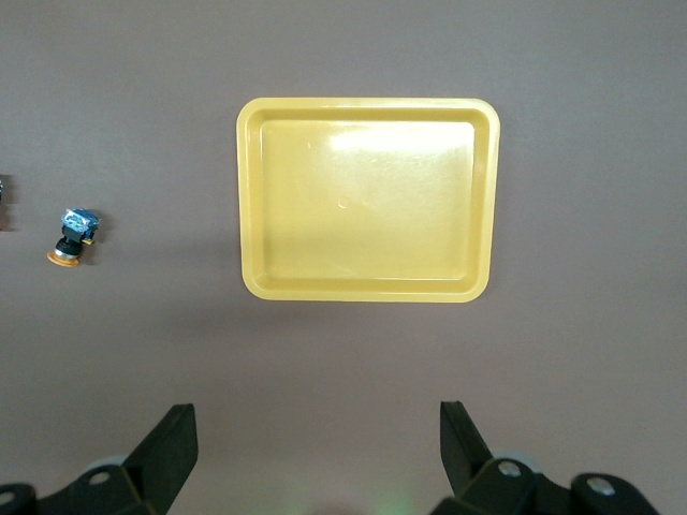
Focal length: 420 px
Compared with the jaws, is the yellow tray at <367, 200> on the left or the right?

I'm going with right.

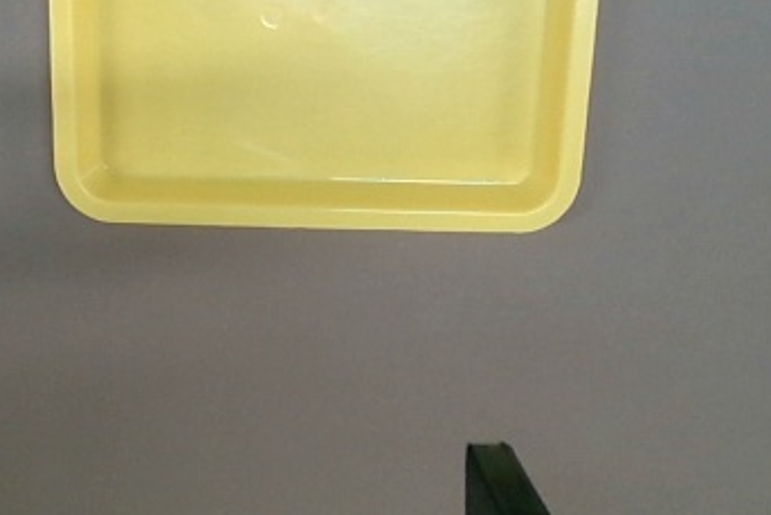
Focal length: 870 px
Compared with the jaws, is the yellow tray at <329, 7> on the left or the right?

I'm going with right.

